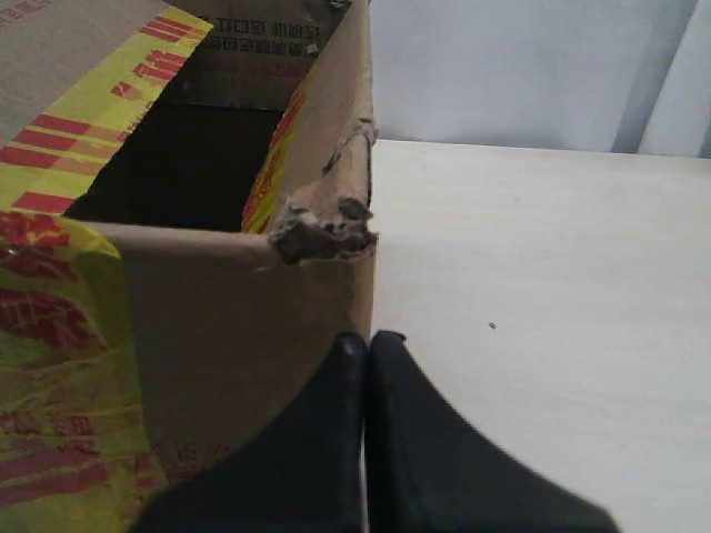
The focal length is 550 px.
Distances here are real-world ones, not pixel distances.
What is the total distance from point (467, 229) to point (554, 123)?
0.247 m

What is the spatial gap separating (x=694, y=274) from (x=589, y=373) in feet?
0.590

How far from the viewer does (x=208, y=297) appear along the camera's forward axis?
0.122 m

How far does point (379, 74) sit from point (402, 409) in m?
0.607

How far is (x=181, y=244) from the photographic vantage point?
117mm

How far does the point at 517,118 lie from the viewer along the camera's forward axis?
67.1 cm

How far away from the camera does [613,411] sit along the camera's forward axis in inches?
13.67

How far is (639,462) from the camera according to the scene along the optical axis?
0.317 m

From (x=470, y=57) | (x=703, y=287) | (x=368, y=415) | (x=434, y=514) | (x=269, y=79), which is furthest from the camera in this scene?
(x=470, y=57)

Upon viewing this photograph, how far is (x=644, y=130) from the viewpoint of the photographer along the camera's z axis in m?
0.673

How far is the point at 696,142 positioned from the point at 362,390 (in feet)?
2.382

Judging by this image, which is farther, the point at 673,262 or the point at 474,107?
the point at 474,107

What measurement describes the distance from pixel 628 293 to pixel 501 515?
0.447 metres

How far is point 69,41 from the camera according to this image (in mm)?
265

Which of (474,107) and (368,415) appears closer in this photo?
(368,415)

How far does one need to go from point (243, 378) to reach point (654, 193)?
588 mm

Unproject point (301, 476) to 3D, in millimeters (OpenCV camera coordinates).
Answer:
(-6, 26, 63)

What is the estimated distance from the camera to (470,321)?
410mm

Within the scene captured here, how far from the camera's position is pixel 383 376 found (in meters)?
0.094

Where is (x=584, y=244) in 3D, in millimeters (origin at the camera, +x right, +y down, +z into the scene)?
(211, 0, 505)

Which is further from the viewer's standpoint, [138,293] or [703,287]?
[703,287]

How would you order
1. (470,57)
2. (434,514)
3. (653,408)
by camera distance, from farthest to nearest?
(470,57) > (653,408) > (434,514)

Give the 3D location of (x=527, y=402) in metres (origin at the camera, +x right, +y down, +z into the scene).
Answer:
(0.109, 0.100, 0.349)
